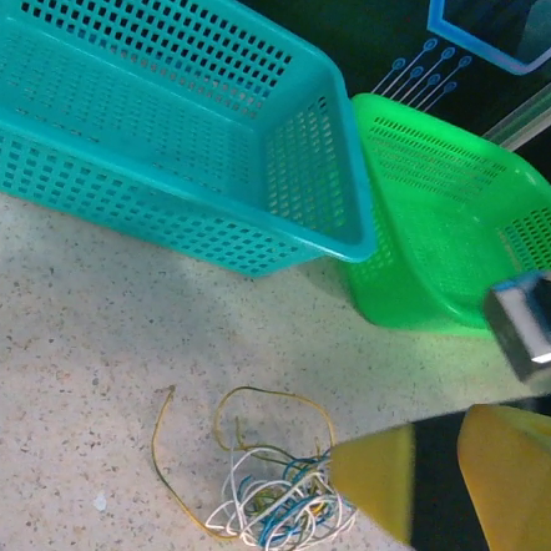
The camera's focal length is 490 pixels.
Left or right: where is the teal basket at (124,115) relative to the jaws? -> In this image, the teal basket at (124,115) sits on the gripper's left.
Would a 20 cm advance of the TCP along its approach vector fall short of the teal basket at (124,115)? Write 1 for yes and 0 for no. -> 1
